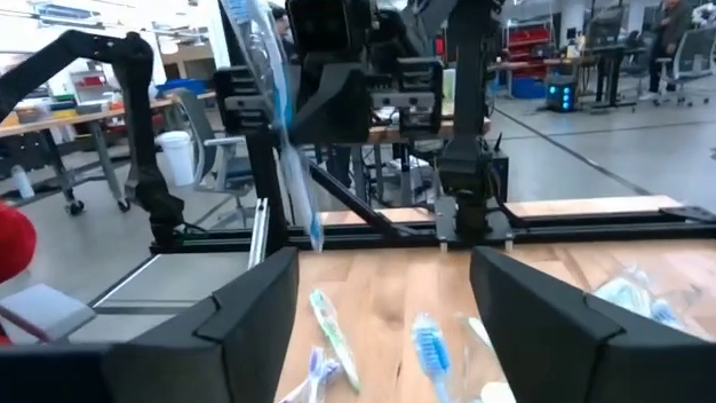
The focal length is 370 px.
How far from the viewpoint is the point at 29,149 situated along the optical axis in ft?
11.86

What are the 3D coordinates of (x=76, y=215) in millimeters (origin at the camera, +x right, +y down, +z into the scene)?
(-2912, 148, 3766)

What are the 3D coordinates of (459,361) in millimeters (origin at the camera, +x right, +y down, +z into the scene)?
(110, 173, 403)

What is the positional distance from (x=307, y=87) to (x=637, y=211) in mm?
657

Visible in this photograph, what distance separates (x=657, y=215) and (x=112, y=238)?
11.792 feet

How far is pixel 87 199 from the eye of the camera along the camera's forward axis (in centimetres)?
424.8

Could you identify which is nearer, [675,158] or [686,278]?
[686,278]

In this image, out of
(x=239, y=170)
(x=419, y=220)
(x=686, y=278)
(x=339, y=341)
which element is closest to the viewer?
(x=339, y=341)

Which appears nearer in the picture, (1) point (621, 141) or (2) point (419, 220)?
(2) point (419, 220)

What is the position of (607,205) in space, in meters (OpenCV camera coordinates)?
(0.483, 0.008, 0.719)

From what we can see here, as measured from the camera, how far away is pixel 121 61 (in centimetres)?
62.2

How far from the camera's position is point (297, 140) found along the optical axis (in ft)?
0.77

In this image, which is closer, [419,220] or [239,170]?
[419,220]

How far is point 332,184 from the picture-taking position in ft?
2.12

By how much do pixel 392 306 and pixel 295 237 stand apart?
27.4cm

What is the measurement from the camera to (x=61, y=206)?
13.420 feet

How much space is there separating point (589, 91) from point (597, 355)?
22.074ft

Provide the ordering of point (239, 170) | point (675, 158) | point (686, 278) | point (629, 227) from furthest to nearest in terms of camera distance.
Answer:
point (675, 158) > point (239, 170) > point (629, 227) > point (686, 278)

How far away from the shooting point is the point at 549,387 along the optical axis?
7.2 centimetres

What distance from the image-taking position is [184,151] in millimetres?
3857

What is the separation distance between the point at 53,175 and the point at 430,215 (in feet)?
14.67

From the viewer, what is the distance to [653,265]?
0.53 m

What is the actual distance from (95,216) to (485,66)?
4.25 meters
